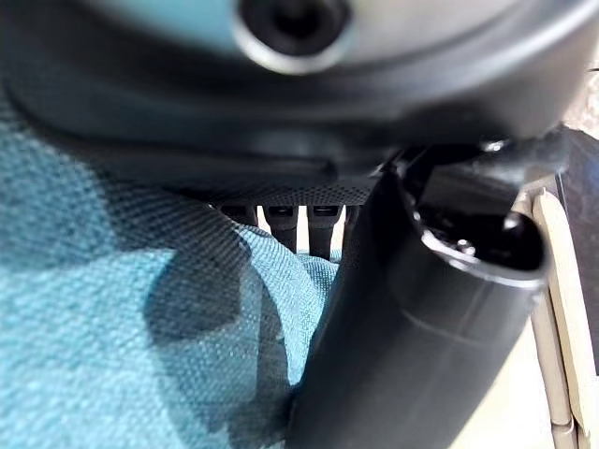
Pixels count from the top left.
- Estimate depth: the surface at (392, 162). Tell me briefly.
- Around 7.2 cm.
- Tell me the distance from the viewpoint to the surface at (226, 370). Tell me briefly.
- 7.6 cm.
- how about the surface at (100, 225), is it farther than 2.7 cm from the camera
Answer yes or no.
- yes
- please estimate depth for the surface at (466, 304)
Answer in a sentence.
- It's about 6.0 cm away.
- How much distance separates the camera from the surface at (392, 417)? Answer in a sentence.
- The surface at (392, 417) sits about 7.5 cm away.
